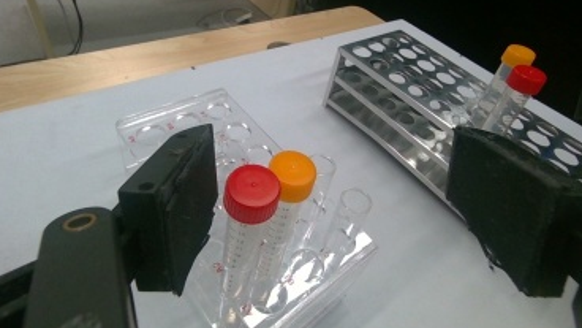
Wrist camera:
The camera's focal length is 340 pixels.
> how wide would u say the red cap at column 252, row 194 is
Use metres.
About 0.020 metres.
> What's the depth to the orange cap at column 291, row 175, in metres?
About 0.142 metres.
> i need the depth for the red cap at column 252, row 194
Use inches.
About 4.9 inches.
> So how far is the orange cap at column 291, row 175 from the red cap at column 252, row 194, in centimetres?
About 2.3 centimetres.
